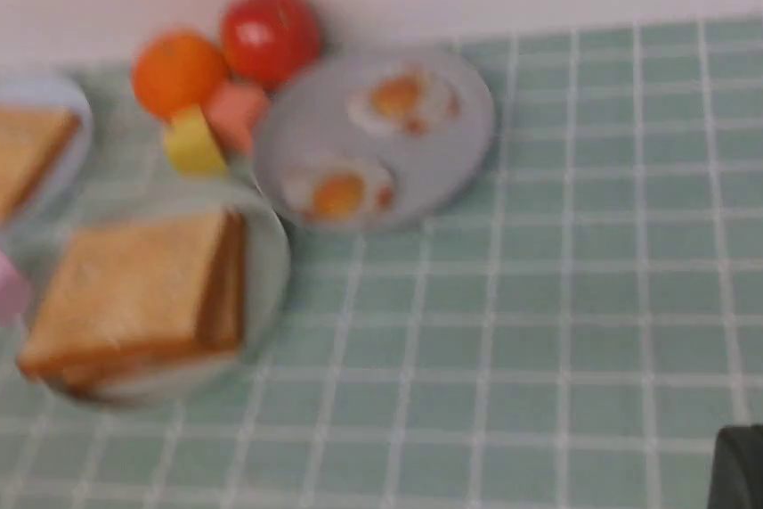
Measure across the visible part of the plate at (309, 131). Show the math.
True span ≈ 18.0 cm
Edge pixels: (255, 144), (492, 135)
Apparent span = √((492 − 255)² + (144 − 135)²) = 237 px
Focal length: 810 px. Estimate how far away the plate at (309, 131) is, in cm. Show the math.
Depth = focal length × true span / apparent span = 810 × 18.0 / 237 = 61.5 cm
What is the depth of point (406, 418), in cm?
47.8
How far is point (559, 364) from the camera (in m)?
0.479
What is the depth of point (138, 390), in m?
0.520
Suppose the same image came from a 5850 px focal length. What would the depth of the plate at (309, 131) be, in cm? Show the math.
Depth = focal length × true span / apparent span = 5850 × 18.0 / 237 = 444.3 cm
